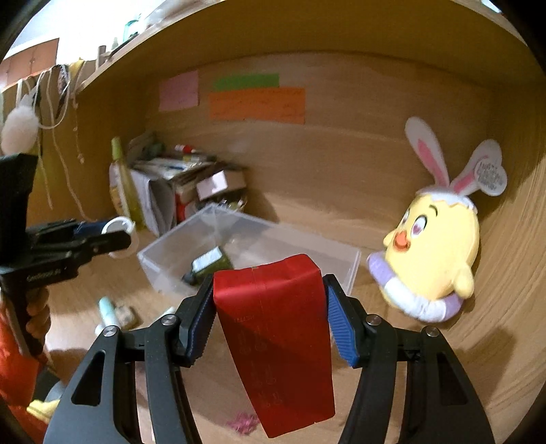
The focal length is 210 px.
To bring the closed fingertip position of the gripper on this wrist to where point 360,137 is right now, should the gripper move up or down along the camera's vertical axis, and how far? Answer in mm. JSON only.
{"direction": "up", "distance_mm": 178}

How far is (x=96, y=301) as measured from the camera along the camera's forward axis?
0.812ft

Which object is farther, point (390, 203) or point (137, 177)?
point (137, 177)

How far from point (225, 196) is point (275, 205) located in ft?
0.336

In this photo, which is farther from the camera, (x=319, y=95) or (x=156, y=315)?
(x=319, y=95)

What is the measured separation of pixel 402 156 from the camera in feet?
0.888

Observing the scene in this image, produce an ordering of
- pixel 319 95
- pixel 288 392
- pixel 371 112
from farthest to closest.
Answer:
pixel 319 95 → pixel 371 112 → pixel 288 392

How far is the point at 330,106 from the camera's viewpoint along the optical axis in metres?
0.286

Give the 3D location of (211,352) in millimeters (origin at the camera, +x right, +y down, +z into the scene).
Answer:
(-69, 150, 213)

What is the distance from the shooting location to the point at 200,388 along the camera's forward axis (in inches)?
6.76

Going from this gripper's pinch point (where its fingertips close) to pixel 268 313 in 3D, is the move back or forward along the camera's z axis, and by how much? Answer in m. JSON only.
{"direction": "back", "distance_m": 0.034}

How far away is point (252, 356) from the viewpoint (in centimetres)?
9.4

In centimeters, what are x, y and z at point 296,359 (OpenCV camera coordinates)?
(1.4, 7.1, 9.6)

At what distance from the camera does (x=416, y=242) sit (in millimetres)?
204

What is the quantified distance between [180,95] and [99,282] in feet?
1.427

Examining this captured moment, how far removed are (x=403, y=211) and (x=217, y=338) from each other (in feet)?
1.148

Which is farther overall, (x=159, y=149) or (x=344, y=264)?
(x=159, y=149)

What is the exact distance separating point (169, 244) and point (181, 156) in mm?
231

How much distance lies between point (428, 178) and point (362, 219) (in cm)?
14.5

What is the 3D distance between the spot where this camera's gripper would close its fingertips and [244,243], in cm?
23.5

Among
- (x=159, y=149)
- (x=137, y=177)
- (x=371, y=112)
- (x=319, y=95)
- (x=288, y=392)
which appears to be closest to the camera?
(x=288, y=392)

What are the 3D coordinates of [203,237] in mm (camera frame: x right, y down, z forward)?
(-113, 19, 354)

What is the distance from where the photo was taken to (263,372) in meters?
0.094

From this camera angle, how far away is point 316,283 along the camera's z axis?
99 mm

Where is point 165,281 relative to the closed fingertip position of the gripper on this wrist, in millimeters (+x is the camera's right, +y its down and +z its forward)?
(-130, 31, 104)

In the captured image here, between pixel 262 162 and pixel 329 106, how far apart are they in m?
0.166

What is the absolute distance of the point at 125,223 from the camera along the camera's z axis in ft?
0.592
